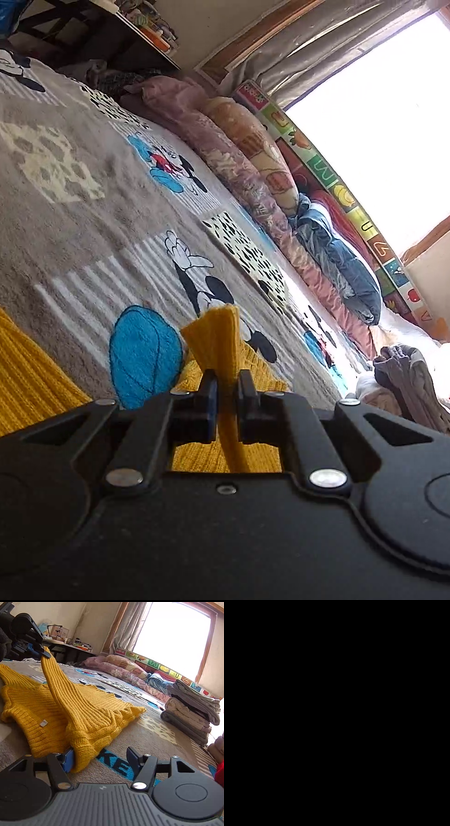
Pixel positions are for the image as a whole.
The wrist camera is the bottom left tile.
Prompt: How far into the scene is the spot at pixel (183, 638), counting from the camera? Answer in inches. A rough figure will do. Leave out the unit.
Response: 56

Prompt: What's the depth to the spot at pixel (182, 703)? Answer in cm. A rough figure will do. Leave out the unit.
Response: 49

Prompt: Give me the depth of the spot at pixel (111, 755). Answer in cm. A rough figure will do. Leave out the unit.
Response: 19

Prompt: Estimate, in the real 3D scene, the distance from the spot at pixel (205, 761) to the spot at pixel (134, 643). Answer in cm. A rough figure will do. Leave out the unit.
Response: 179

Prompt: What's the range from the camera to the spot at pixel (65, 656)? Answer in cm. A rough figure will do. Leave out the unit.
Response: 214

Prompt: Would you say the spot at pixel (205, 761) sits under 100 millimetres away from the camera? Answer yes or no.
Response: no

